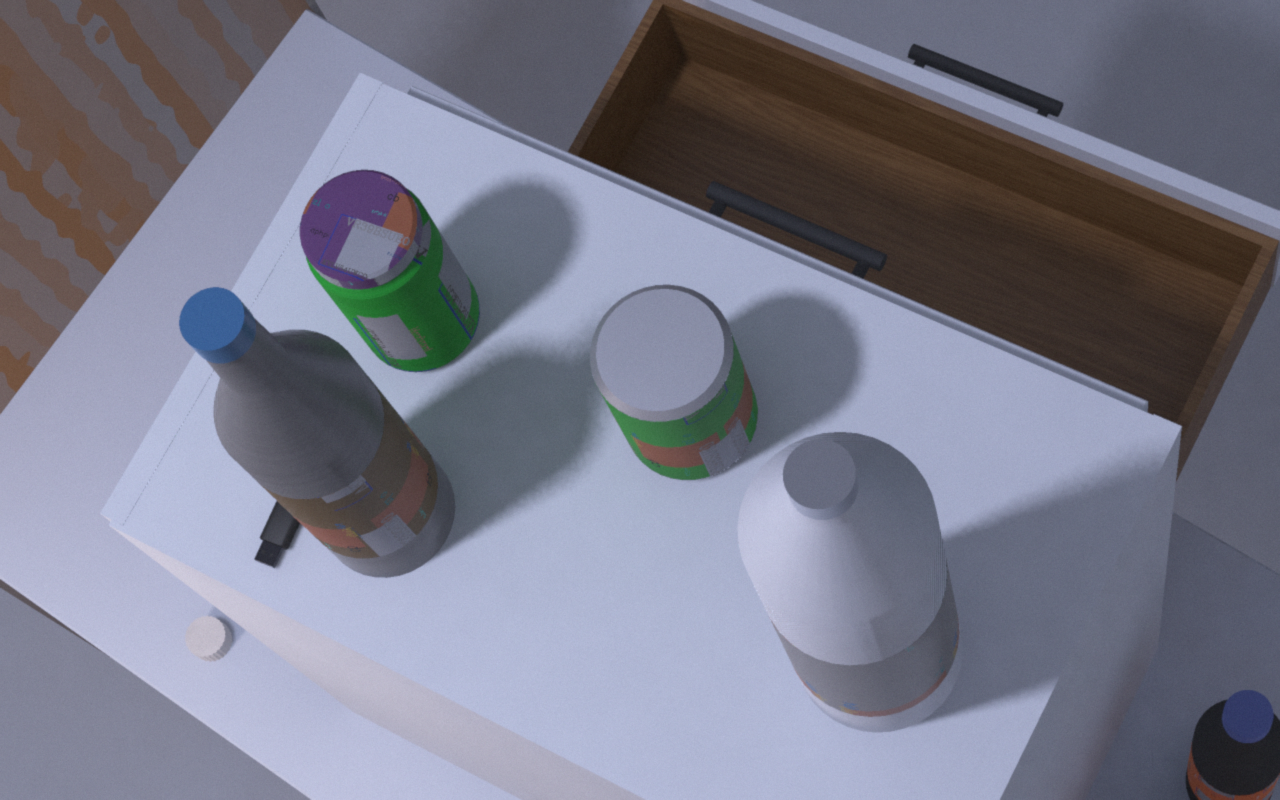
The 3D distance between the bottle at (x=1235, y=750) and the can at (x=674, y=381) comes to 1.7 feet.
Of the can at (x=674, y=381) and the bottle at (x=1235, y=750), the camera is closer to the can.
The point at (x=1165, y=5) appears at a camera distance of 9.5 feet.
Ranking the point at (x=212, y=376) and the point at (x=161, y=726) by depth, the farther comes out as the point at (x=161, y=726).
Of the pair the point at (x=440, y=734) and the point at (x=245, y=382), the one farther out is the point at (x=440, y=734).
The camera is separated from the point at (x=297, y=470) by 4.0 feet.
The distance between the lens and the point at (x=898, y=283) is 5.8 feet.
